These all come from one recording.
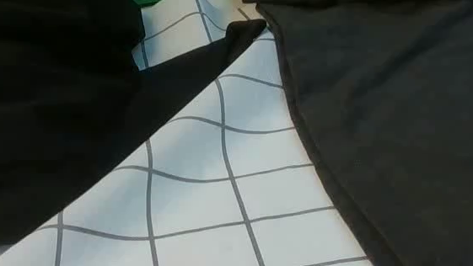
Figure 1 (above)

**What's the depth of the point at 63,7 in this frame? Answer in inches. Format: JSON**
{"result_in": 17.6}

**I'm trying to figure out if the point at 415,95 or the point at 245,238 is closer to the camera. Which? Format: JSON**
{"result": "point at 245,238"}

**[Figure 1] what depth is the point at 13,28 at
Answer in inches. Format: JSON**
{"result_in": 16.4}

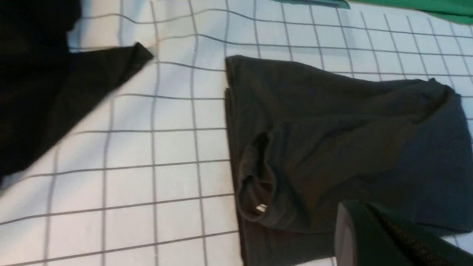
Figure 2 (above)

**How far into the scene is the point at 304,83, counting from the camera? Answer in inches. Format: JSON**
{"result_in": 16.7}

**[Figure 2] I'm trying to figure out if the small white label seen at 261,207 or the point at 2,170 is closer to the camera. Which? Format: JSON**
{"result": "point at 2,170"}

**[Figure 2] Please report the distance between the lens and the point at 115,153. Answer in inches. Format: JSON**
{"result_in": 13.4}

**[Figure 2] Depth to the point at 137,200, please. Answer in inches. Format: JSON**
{"result_in": 13.1}

